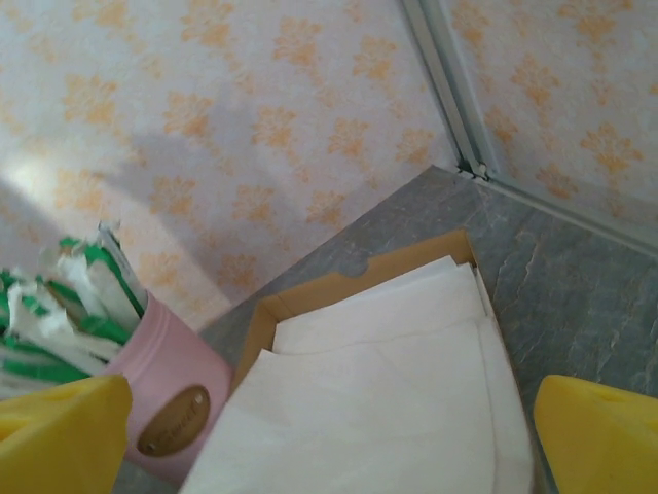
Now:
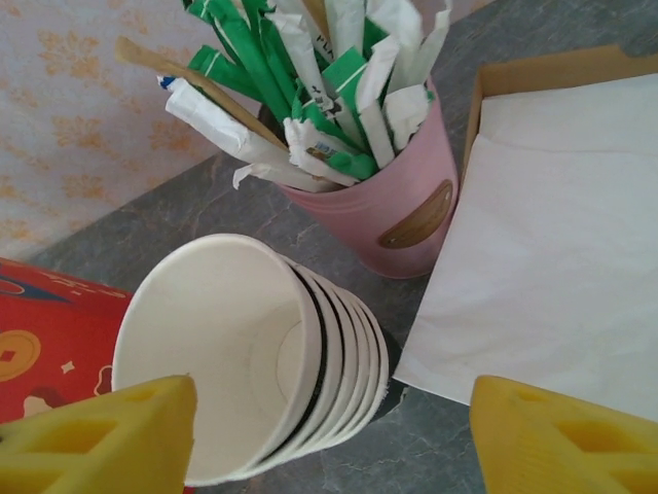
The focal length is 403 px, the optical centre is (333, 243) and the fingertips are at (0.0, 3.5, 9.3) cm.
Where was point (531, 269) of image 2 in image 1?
[279, 455]
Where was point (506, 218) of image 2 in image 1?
[268, 415]
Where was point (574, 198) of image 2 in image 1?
[324, 387]
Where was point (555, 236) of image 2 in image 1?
[305, 422]
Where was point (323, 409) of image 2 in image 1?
out of view
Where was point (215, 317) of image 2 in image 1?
out of view
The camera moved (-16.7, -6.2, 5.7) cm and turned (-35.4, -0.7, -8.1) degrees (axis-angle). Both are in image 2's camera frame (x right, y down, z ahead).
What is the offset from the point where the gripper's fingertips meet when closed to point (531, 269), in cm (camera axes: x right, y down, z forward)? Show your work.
Same point in image 1: (279, 455)
Lens distortion: small
With the camera's turn undone = (279, 455) rotated by (35.4, 0.7, 8.1) degrees = (280, 181)
Shift in x = 280 - 531 = -251 px
Pixels from centre = 280 - 333 = -53 px
Depth = (focal length * move right - pixels from centre * move ahead) / shift = (403 * (-16.7) - (-53) * 5.7) / (-251) = (-6730.1 - (-302.1)) / (-251) = -6428 / (-251) = 25.6 cm
Right of the camera = (x - centre x) * depth / focal length = (531 - 333) * 25.6 / 403 = 12.6 cm
Down from the camera = (y - centre y) * depth / focal length = (269 - 243) * 25.6 / 403 = 1.7 cm
From the fingertips = (right, down, depth) - fingertips = (12.6, 1.7, 25.6) - (0.0, 3.5, 9.3) = (12.6, -1.8, 16.3) cm
If I closed now, would that point be between the fingertips? no
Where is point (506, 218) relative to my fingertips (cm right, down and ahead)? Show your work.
Same point in image 1: (268, 415)
Lens distortion: small
With the camera's turn undone = (268, 415) rotated by (35.4, 0.7, 8.1) degrees = (272, 146)
Shift in x = 272 - 506 = -234 px
Pixels from centre = 272 - 333 = -61 px
Depth = (focal length * move right - pixels from centre * move ahead) / shift = (403 * (-16.7) - (-61) * 5.7) / (-234) = (-6730.1 - (-347.7)) / (-234) = -6382.4 / (-234) = 27.3 cm
Right of the camera = (x - centre x) * depth / focal length = (506 - 333) * 27.3 / 403 = 11.7 cm
Down from the camera = (y - centre y) * depth / focal length = (218 - 243) * 27.3 / 403 = -1.7 cm
From the fingertips = (right, down, depth) - fingertips = (11.7, -1.7, 27.3) - (0.0, 3.5, 9.3) = (11.7, -5.2, 18.0) cm
If I closed now, would that point be between the fingertips? no
